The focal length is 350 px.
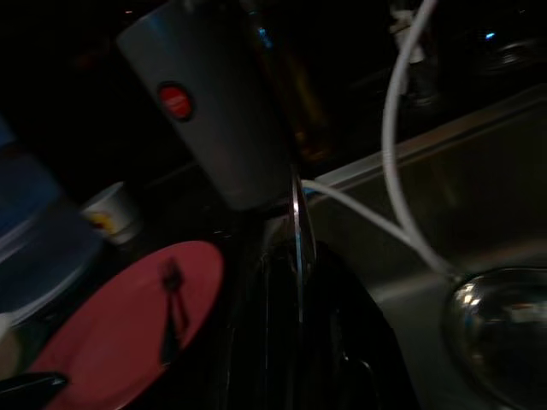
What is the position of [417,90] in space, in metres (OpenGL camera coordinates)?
(0.183, 0.139, -0.435)

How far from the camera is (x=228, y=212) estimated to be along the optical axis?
0.467m

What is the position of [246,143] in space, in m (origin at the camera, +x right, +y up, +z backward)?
(-0.032, 0.065, -0.395)

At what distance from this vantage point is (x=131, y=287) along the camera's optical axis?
1.299 ft

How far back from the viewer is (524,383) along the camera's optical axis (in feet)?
1.036

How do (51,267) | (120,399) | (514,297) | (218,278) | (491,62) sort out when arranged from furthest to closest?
1. (51,267)
2. (491,62)
3. (514,297)
4. (218,278)
5. (120,399)

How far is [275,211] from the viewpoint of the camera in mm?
455

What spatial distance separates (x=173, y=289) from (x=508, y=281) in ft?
1.167

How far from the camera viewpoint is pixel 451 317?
14.44 inches

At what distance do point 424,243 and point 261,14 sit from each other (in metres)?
0.305

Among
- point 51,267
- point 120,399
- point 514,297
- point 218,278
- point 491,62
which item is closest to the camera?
point 120,399

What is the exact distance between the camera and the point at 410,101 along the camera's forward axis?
0.454 meters

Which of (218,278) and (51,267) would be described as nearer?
(218,278)

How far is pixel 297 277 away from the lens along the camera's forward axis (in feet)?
0.255

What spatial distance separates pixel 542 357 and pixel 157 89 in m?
0.469

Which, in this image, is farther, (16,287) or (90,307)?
(16,287)

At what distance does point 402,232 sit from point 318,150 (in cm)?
15.1

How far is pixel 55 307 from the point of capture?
478mm

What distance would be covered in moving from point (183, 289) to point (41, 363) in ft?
0.497

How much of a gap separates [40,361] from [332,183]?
37.0cm

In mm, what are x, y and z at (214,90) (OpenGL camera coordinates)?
(-64, 117, -364)

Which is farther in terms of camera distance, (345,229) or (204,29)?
(345,229)

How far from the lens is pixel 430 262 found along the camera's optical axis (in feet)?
1.005
